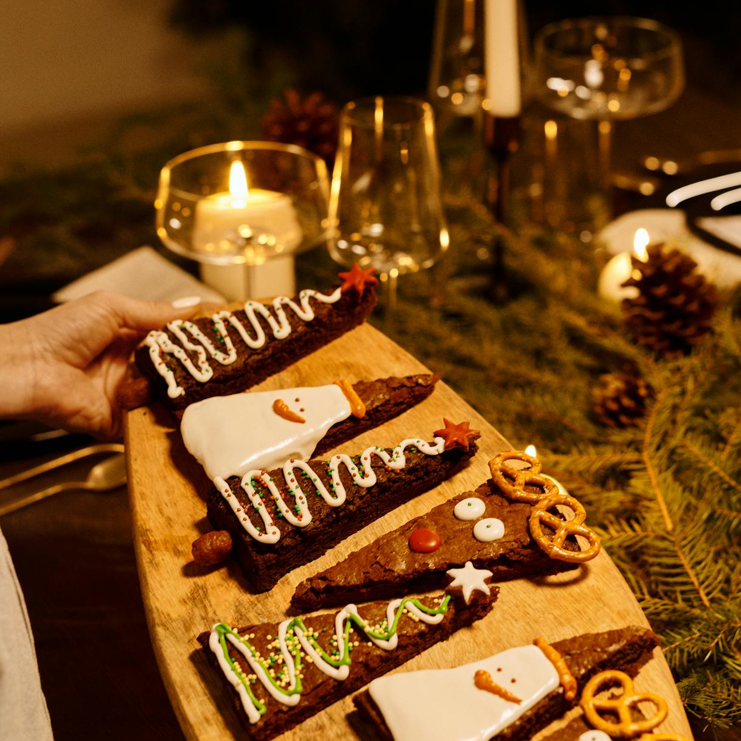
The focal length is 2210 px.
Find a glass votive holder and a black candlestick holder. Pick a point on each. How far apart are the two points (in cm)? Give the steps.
Glass votive holder: at (242, 213), depth ≈ 138.3 cm
Black candlestick holder: at (501, 159), depth ≈ 142.8 cm
Offset across the image ≈ 16.7 cm
Depth offset = 142.8 - 138.3 = 4.5 cm
Distance = √(offset across the image² + depth offset²) = √(16.7² + 4.5²) = 17.3 cm
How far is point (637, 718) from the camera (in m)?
0.97
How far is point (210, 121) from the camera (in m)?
1.76
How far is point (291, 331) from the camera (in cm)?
124.6
